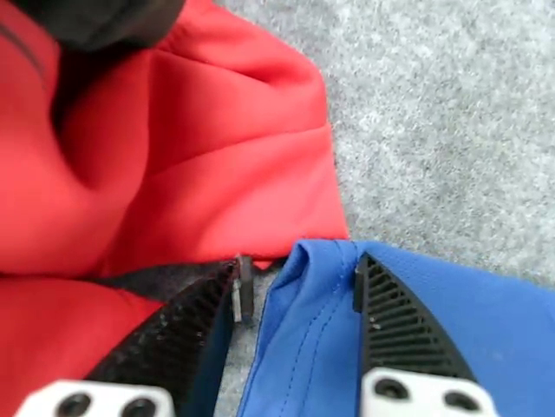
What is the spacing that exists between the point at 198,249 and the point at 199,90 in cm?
4.6

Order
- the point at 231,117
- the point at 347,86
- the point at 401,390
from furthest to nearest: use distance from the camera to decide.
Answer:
the point at 347,86 > the point at 231,117 > the point at 401,390

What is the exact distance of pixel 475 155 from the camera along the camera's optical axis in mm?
141

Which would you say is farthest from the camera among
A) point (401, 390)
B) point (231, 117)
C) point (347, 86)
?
point (347, 86)

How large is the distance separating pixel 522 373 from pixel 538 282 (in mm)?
36

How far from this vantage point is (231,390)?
13.8 centimetres

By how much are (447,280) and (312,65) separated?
0.080 m

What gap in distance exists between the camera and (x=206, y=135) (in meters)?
0.111

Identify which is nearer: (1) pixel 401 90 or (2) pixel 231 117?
(2) pixel 231 117

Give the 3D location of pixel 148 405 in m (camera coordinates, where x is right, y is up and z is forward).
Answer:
(-0.021, -0.036, 0.071)

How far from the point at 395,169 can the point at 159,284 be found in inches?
3.52

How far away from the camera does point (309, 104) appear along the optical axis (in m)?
0.115

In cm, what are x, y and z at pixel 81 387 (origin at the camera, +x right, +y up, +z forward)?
(-3.4, -3.3, 7.2)

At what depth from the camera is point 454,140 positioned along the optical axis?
139mm

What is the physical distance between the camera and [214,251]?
117 mm

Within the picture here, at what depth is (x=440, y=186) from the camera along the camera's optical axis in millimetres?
140

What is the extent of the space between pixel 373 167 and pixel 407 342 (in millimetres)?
65

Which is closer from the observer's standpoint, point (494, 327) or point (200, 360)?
point (200, 360)

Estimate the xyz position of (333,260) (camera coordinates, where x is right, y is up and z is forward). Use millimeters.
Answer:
(20, -17, 119)

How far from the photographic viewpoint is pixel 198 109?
111 millimetres

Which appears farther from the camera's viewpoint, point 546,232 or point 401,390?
point 546,232

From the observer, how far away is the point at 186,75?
0.364 feet

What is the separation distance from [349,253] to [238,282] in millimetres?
35
